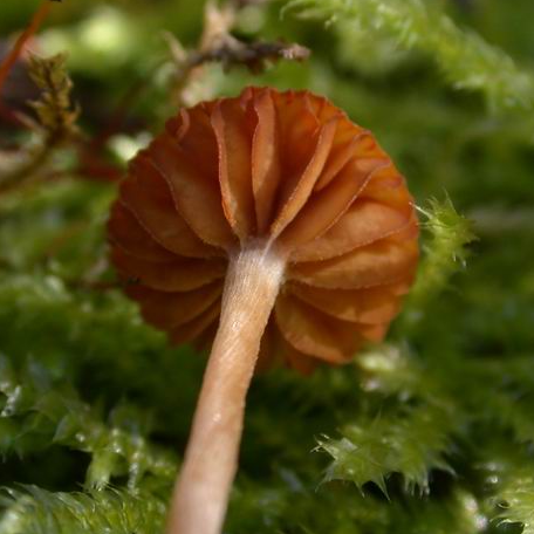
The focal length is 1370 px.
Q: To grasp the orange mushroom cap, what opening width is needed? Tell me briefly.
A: Roughly 1.5 cm.
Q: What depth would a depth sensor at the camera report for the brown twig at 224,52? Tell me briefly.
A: Around 7.1 cm.
